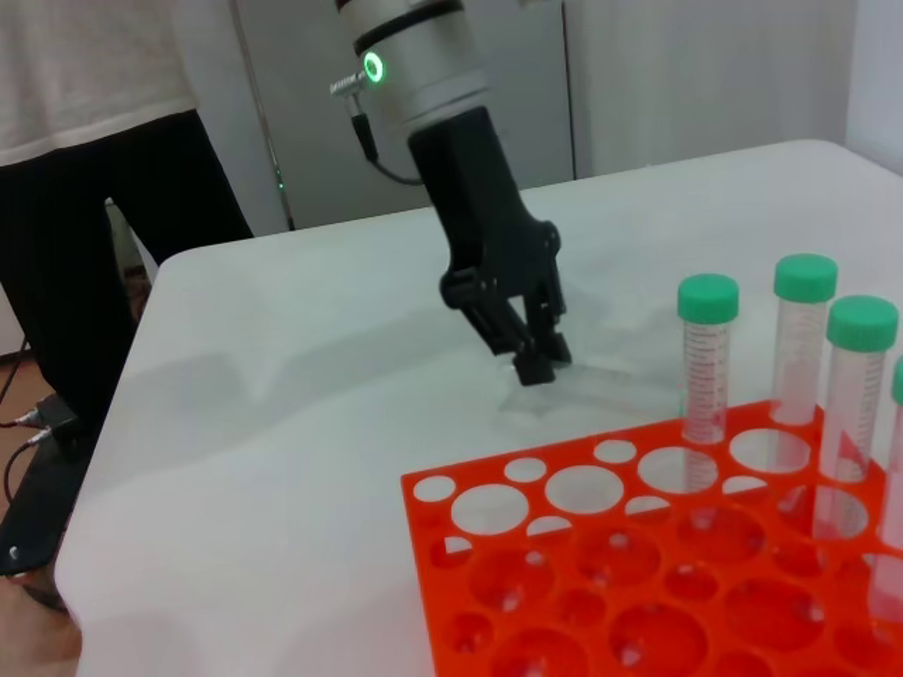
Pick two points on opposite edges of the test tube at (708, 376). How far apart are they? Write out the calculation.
True span ≈ 6.5 cm
Opposite edges: (708, 274), (708, 443)
Span in the image = 443 - 274 = 169 px
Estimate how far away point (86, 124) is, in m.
1.205
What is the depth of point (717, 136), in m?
1.128
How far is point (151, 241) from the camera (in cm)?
143.1
